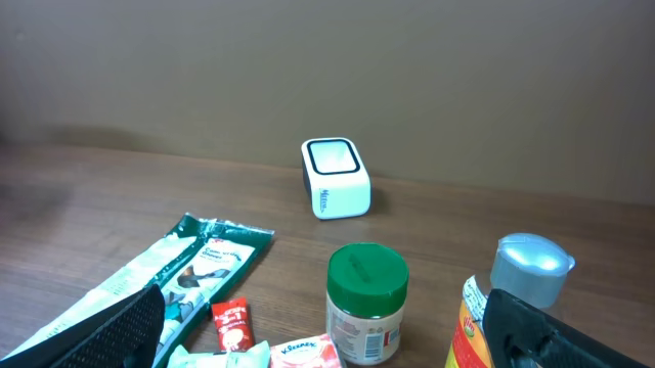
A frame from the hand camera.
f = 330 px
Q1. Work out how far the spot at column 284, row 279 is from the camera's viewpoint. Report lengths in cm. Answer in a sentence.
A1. Along the camera's viewing axis, the spot at column 284, row 279 is 37.6 cm out.

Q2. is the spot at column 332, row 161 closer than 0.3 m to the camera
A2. no

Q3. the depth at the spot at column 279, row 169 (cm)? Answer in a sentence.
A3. The spot at column 279, row 169 appears at a camera distance of 66.6 cm.

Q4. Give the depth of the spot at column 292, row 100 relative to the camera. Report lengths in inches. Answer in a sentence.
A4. The estimated depth of the spot at column 292, row 100 from the camera is 24.3 in.

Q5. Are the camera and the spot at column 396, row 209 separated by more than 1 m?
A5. no

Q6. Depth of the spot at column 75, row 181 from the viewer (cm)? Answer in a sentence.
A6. From the lens, the spot at column 75, row 181 is about 61.3 cm away.

